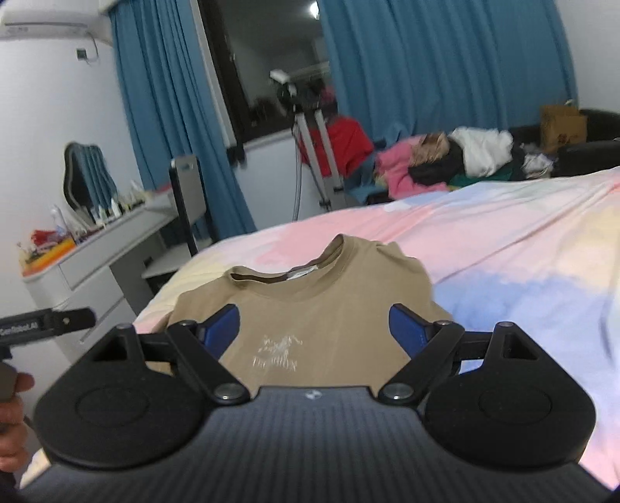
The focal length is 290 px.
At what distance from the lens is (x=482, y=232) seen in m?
0.448

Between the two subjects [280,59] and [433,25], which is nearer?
[433,25]

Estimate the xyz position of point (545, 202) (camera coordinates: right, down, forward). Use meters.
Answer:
(0.484, -0.082, 0.460)

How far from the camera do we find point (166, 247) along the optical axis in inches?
74.88

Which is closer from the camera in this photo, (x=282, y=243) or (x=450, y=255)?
(x=450, y=255)

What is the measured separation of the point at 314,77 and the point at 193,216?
1114 millimetres

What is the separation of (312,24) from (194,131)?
3.367 feet

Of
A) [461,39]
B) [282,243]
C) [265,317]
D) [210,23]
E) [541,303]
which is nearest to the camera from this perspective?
[541,303]

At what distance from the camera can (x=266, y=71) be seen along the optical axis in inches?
64.86

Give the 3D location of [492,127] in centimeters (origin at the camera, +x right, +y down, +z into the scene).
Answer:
(103.3, -66.7, 135.9)

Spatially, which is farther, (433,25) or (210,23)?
(210,23)

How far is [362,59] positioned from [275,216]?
1113 mm

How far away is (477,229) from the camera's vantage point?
0.459 meters

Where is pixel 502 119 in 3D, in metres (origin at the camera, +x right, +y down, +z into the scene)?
(1.078, -0.706, 1.303)

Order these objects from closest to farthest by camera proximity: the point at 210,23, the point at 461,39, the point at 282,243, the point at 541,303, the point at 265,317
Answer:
the point at 541,303, the point at 265,317, the point at 282,243, the point at 461,39, the point at 210,23

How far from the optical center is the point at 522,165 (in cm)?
99.8

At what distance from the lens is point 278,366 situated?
319 millimetres

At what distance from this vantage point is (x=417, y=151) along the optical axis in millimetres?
1322

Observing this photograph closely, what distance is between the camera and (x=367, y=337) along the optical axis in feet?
1.061

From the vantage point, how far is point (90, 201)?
1.294 metres

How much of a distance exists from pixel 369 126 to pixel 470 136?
0.582 meters

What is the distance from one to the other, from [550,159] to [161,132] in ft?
7.739

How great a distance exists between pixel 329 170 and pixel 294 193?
479mm
